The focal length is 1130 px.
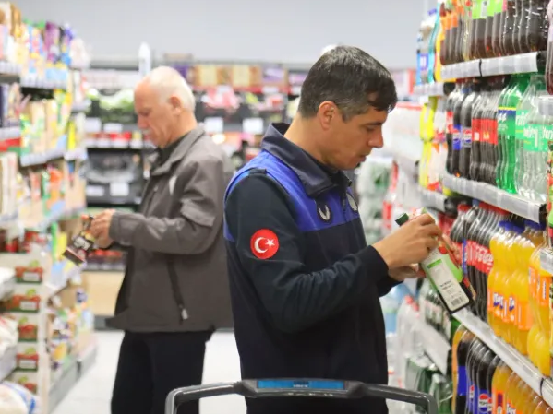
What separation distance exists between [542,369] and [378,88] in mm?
894

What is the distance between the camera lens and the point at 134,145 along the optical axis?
11059 millimetres

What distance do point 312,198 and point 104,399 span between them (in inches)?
209

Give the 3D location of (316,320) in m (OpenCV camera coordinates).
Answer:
(0.09, 0.26, 2.61)

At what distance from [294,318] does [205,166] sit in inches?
80.3

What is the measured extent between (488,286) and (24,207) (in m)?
3.65

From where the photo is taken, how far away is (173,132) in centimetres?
476

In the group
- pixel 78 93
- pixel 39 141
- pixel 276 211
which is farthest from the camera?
pixel 78 93

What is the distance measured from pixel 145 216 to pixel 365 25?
10.7 meters

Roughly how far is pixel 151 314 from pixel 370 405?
184cm

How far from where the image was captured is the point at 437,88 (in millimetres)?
4755

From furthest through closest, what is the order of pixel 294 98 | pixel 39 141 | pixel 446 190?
pixel 294 98
pixel 39 141
pixel 446 190

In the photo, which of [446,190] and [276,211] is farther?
[446,190]

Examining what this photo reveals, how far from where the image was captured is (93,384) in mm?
8181

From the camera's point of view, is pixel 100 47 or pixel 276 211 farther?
pixel 100 47

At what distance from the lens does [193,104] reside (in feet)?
15.7

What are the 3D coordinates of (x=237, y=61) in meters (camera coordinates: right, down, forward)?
(-0.45, -1.68, 12.92)

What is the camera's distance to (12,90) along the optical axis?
20.3 ft

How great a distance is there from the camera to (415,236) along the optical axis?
2.68 metres

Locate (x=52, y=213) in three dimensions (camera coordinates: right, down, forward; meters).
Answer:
(-1.46, 0.04, 7.29)

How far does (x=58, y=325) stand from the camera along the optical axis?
7.43m

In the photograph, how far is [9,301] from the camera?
6.50 m

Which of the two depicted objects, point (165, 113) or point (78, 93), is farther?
point (78, 93)
